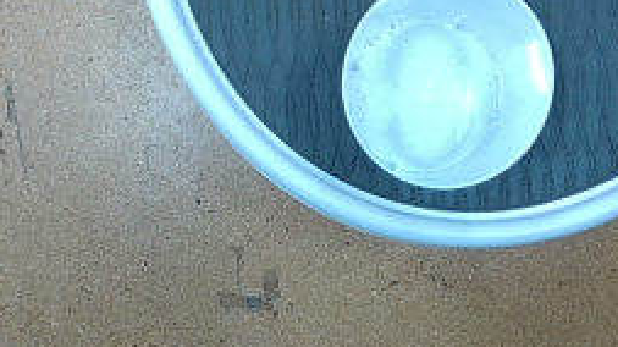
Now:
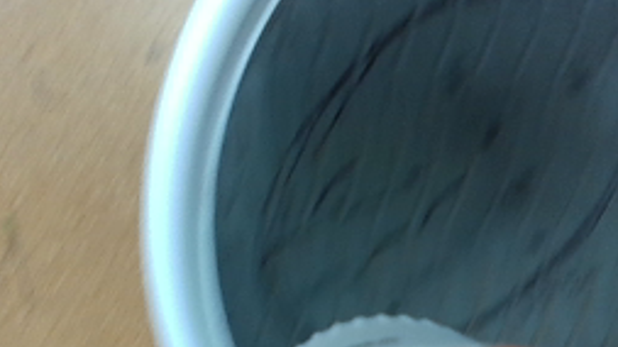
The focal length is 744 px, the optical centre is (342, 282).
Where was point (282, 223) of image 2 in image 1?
out of view
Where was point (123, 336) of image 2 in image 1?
[105, 186]
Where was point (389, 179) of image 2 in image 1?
out of view
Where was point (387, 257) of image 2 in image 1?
out of view
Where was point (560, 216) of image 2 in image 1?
out of view
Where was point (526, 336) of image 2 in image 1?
out of view
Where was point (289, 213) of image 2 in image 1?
out of view
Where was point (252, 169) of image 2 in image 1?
out of view
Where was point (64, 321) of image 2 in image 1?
[55, 179]
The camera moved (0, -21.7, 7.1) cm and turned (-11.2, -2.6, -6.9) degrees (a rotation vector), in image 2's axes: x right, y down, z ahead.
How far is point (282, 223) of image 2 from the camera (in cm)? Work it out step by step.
Match in image 1: out of view, so can't triangulate
Estimated depth ≈ 20.8 cm
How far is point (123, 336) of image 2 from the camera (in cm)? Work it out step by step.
Match in image 1: (105, 186)
Lens distortion: small
Without the rotation = (105, 186) rotated by (11.2, 2.6, 6.9) degrees = (154, 8)
Parallax in y = 8 - 336 = -328 px
Pixels from centre = 8 - 282 = -274 px
Depth = (focal length × move down - pixels from centre × move ahead) / parallax = (744 × (-21.7) - (-274) × 7.1) / (-328) = (-16144.8 - (-1945.4)) / (-328) = -14199.4 / (-328) = 43.3 cm
